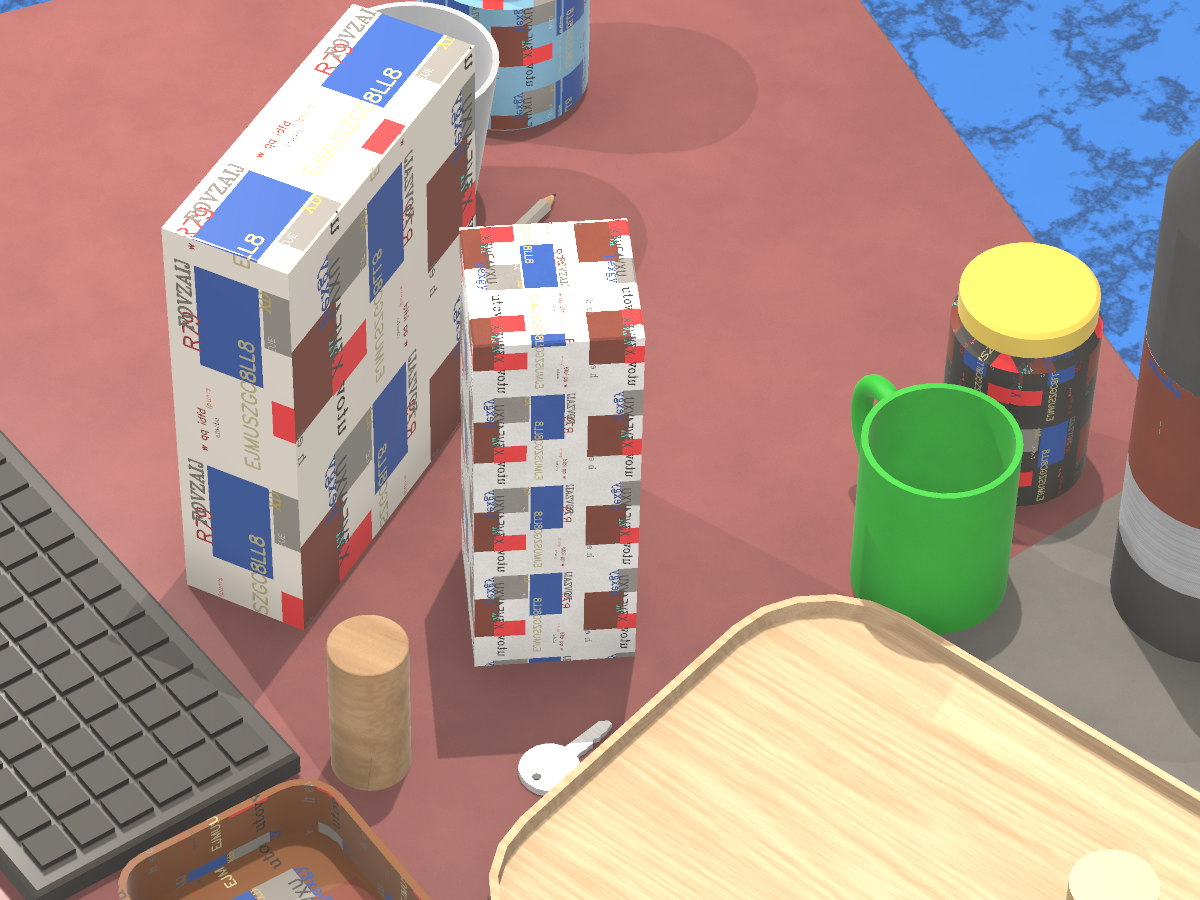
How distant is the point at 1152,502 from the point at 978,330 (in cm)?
11.1

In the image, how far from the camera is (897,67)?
7.314 feet

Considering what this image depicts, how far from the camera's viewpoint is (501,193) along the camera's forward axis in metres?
2.160

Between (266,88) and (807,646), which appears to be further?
(266,88)

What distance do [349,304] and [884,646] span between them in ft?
0.922

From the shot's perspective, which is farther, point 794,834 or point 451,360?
point 451,360

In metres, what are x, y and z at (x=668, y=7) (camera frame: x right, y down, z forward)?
(0.034, -0.222, 2.259)

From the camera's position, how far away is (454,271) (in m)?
1.977

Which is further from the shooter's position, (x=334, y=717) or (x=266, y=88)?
(x=266, y=88)

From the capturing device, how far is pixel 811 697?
1932mm

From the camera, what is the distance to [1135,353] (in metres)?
2.988

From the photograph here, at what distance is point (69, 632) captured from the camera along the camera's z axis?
193.3 cm

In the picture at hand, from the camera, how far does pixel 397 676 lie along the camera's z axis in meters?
1.852

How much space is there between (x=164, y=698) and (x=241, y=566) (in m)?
0.075

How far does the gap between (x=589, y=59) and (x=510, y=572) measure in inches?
16.09

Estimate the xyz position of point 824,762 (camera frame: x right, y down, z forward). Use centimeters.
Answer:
(9.5, 13.2, 190.6)

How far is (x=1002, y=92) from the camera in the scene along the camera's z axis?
124.86 inches

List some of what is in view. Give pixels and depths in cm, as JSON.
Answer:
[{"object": "mug", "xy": [933, 501], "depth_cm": 190.4}]
